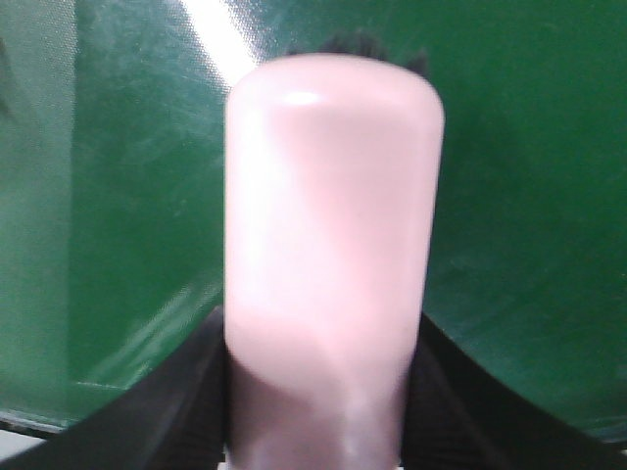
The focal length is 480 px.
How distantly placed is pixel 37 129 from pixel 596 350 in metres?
0.277

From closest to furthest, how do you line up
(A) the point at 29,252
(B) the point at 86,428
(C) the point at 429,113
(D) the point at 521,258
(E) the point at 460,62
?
(B) the point at 86,428, (C) the point at 429,113, (E) the point at 460,62, (D) the point at 521,258, (A) the point at 29,252

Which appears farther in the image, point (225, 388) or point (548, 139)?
point (548, 139)

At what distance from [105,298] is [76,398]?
2.68 inches

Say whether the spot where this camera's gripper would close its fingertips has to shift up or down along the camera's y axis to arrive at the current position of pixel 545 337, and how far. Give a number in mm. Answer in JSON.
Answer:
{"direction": "down", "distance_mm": 24}

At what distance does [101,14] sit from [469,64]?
0.154m

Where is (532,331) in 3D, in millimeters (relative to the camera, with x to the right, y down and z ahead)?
(102, 52, 227)

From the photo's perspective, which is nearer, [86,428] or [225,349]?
[86,428]

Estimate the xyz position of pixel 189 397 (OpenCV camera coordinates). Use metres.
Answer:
(-0.019, 0.028, 0.077)

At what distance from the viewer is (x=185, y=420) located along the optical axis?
7.3 cm

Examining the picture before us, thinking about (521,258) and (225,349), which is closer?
(225,349)

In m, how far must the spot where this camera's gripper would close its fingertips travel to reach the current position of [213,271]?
0.126

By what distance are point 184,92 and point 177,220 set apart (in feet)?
0.196

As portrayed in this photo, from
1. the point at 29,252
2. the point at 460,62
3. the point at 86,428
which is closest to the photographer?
the point at 86,428

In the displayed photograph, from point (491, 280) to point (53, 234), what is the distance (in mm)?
211

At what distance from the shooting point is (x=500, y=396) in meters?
0.077

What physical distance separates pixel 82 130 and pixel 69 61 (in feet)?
0.099

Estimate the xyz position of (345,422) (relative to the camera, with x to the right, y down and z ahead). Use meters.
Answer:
(0.005, 0.029, 0.070)

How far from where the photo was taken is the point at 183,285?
0.790 ft

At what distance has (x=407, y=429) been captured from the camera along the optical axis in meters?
0.100

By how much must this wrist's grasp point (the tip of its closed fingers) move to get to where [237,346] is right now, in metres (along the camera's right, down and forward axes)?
(-0.015, -0.005, -0.023)

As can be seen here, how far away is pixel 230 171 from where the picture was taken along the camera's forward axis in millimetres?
97

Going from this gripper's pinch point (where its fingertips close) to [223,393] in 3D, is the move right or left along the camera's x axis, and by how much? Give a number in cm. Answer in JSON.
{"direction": "left", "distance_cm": 1.9}

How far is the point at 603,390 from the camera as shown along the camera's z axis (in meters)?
0.231

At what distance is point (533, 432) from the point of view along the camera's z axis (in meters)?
0.067

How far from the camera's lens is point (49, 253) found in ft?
0.801

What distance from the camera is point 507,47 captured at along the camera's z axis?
0.631 ft
